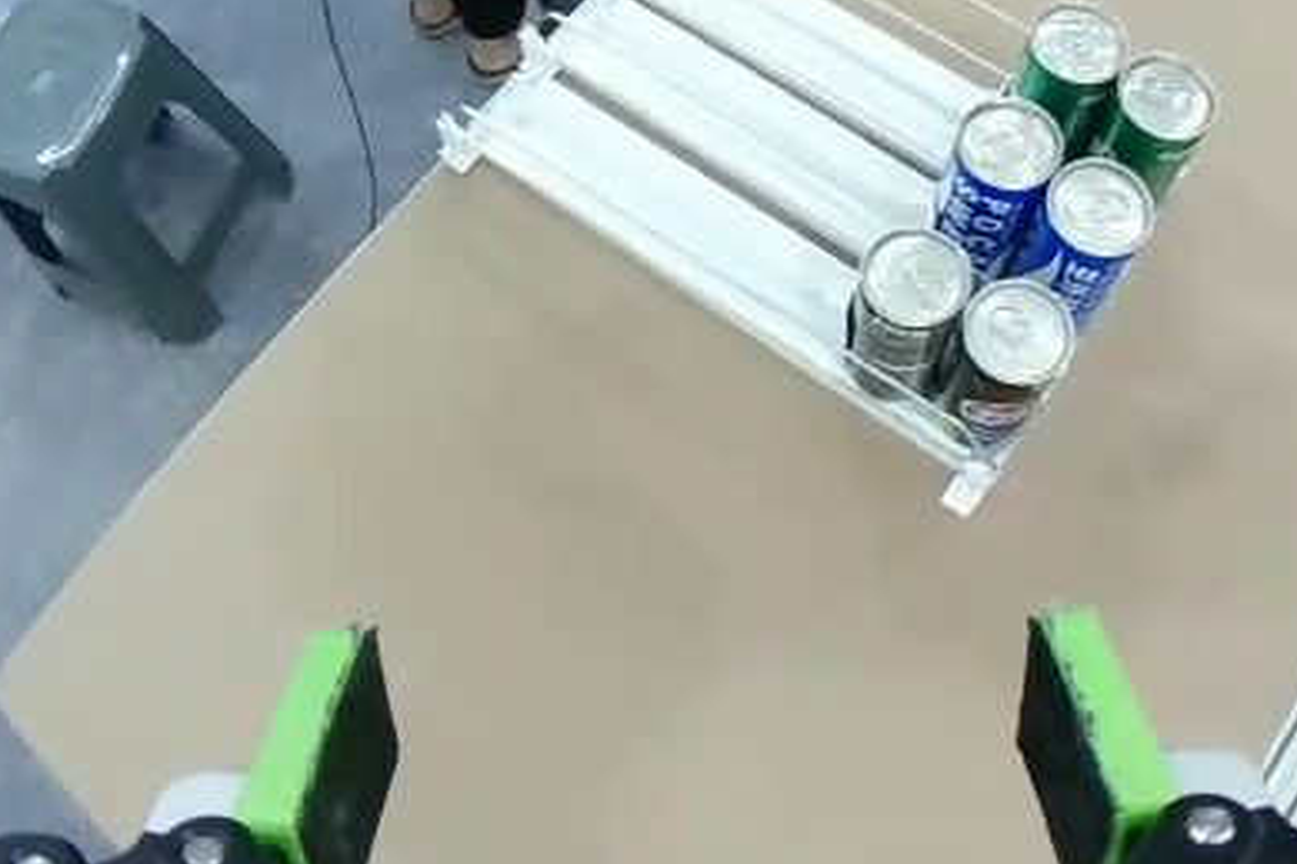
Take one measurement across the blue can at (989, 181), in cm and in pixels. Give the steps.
Real size ≈ 4.5 cm
Edges: (955, 166), (1040, 205)
Size in the image = sqrt((1040 - 955)^2 + (205 - 166)^2) = 94 px
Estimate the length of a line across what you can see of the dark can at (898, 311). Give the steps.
Real size ≈ 5.2 cm
Edges: (854, 297), (955, 331)
Size in the image = sqrt((955 - 854)^2 + (331 - 297)^2) = 107 px
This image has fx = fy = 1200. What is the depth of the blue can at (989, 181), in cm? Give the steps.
Depth = focal length * real size / size in the image = 1200 * 4.5 / 94 = 57.4 cm
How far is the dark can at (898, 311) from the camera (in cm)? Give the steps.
Depth = focal length * real size / size in the image = 1200 * 5.2 / 107 = 58.3 cm
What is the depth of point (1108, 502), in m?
0.631
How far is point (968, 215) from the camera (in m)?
0.590
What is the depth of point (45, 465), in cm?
154.9
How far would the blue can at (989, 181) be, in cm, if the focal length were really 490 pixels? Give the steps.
Depth = focal length * real size / size in the image = 490 * 4.5 / 94 = 23.5 cm
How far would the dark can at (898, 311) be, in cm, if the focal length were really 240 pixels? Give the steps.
Depth = focal length * real size / size in the image = 240 * 5.2 / 107 = 11.7 cm
